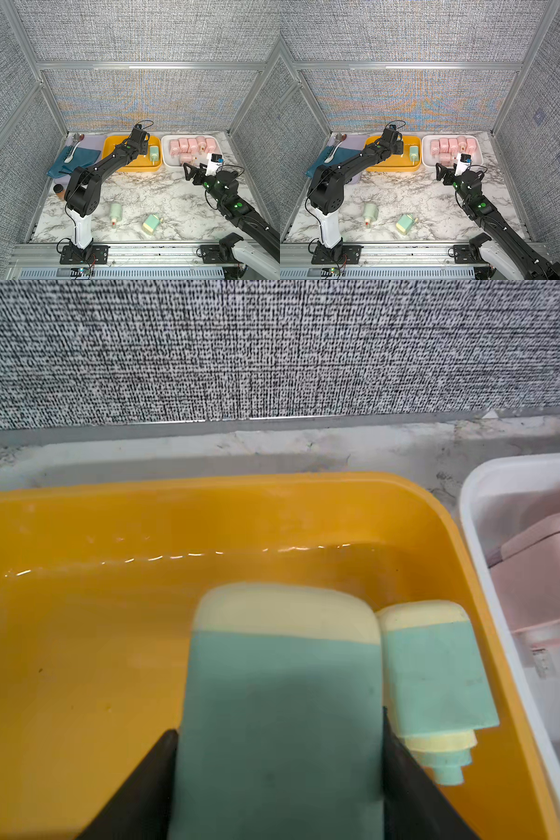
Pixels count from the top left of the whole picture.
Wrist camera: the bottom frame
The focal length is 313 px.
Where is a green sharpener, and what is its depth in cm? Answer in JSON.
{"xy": [278, 692], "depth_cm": 7.7}
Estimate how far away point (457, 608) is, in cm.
17.4
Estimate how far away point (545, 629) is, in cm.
21.5
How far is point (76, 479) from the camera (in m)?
0.281
